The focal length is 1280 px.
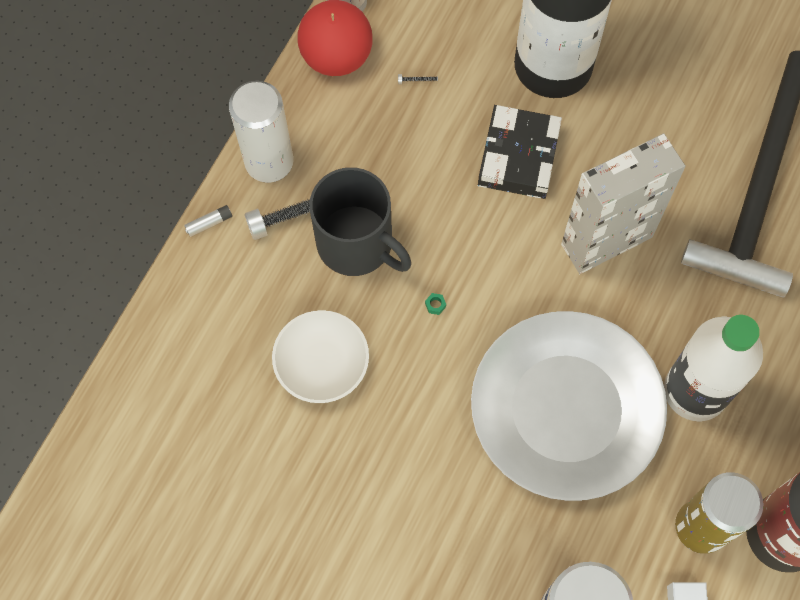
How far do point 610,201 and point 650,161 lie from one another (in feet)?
0.18

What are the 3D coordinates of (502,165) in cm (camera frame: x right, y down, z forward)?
(10.8, -14.2, 135.5)

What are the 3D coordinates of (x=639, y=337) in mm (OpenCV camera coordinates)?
(246, 39, 1318)

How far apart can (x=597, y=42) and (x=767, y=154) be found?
21.8 cm

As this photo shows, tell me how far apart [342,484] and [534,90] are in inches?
18.95

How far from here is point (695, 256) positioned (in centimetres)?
132.1

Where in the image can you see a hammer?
(756, 201)

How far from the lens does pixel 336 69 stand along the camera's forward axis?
4.524 feet

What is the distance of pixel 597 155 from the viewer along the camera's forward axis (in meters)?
1.39

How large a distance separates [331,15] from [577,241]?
0.35m

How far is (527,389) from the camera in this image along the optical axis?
1296 mm

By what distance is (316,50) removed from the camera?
1.36 metres

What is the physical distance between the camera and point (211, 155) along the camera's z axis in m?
2.13

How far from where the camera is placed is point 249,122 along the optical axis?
49.40 inches

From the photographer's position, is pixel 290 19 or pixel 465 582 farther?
pixel 290 19

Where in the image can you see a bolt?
[262, 222]

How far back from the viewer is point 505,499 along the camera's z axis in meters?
1.26

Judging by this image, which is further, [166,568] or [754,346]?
[166,568]

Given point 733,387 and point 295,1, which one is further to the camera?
point 295,1
